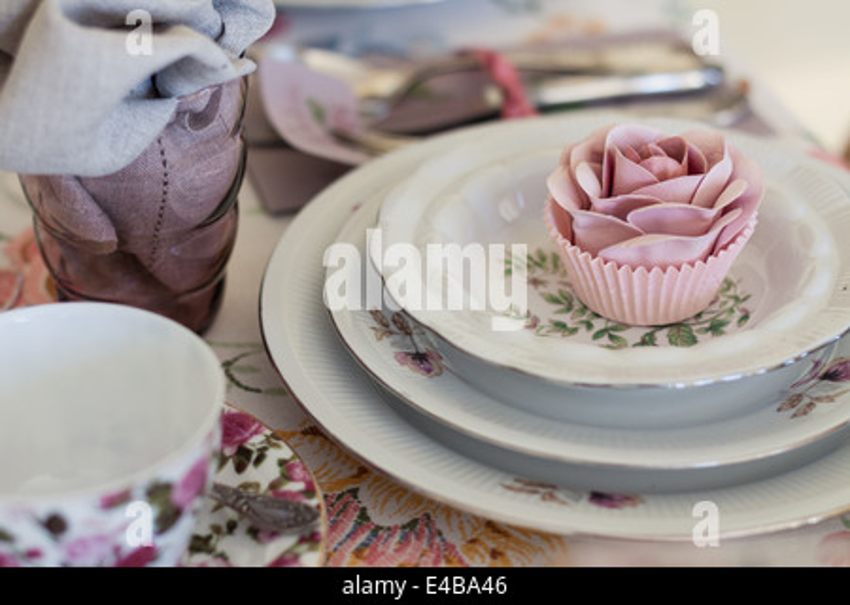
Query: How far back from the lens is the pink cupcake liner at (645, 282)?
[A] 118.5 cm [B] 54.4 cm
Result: [B]
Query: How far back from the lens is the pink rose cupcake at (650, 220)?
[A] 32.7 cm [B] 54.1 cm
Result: [B]
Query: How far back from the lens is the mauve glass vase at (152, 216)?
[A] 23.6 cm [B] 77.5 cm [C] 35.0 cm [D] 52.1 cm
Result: [D]
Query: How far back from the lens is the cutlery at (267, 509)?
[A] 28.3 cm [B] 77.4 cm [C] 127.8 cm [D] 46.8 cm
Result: [D]
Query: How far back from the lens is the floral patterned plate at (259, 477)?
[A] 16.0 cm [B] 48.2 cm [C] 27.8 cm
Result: [B]
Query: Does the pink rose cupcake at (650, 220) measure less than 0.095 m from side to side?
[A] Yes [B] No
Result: [A]
